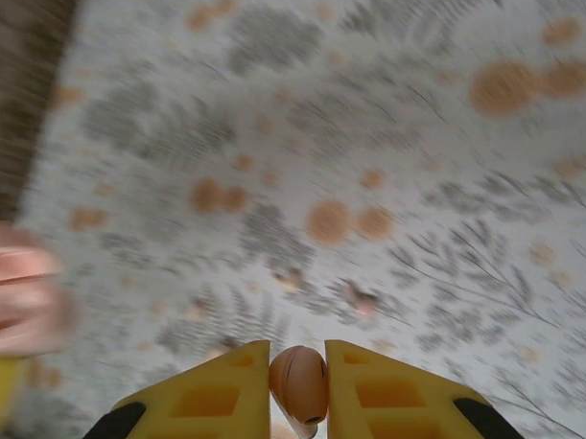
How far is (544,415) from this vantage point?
0.774 feet

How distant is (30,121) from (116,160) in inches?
10.84

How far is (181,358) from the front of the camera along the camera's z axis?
0.375 m

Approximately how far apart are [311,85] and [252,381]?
1.118 feet

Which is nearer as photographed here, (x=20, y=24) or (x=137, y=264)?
(x=137, y=264)

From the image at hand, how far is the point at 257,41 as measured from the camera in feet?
1.359

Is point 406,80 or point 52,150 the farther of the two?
point 52,150

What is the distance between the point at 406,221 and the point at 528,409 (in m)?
0.149

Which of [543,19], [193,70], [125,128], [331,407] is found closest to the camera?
[331,407]

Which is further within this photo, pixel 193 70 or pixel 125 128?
pixel 125 128

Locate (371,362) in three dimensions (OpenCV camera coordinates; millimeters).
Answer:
(16, 30, 77)

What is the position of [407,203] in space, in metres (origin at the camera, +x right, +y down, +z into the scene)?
(0.092, -0.013, 0.303)

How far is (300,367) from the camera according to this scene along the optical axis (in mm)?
81

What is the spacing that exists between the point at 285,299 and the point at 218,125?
8.21 inches

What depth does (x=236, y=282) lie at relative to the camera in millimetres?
363

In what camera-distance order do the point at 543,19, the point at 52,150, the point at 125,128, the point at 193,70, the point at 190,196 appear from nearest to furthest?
the point at 543,19 < the point at 190,196 < the point at 193,70 < the point at 125,128 < the point at 52,150

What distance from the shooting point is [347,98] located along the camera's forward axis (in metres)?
0.347

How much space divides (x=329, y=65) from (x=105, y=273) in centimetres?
35.3

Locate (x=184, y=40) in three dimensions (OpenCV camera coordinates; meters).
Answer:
(-0.138, -0.228, 0.473)

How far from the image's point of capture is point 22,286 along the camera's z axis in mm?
123

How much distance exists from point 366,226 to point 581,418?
0.184m

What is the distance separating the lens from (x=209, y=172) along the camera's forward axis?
0.407 metres

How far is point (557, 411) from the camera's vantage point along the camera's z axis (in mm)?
233
